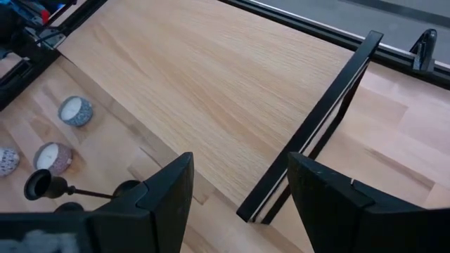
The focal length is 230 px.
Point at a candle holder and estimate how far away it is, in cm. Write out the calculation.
Location: (75, 112)
Opposite edges: (64, 122), (87, 100)
Span in pixels = √((87 - 64)² + (122 - 100)²) = 32 px
Real span ≈ 6.1 cm
Distance from the camera = focal length × real span / span in pixels = 230 × 6.1 / 32 = 43.8 cm
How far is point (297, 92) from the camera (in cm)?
23.0
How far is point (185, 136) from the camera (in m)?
0.244
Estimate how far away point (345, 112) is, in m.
0.348
